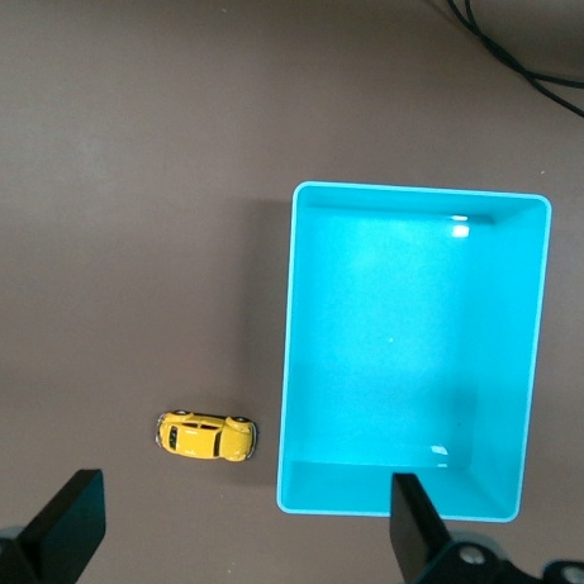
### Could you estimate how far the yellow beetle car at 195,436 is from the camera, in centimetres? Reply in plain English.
The estimated depth of the yellow beetle car at 195,436 from the camera is 54.4 cm.

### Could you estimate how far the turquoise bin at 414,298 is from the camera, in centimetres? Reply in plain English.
The estimated depth of the turquoise bin at 414,298 from the camera is 56.1 cm.

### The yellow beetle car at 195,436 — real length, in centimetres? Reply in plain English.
The span of the yellow beetle car at 195,436 along its longest direction is 11.4 cm.

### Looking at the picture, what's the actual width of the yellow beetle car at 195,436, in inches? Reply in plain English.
To fit around the yellow beetle car at 195,436, the fingers should spread 1.9 in.

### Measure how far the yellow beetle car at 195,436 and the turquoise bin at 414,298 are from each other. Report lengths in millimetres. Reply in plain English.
The direct distance between the yellow beetle car at 195,436 and the turquoise bin at 414,298 works out to 292 mm.

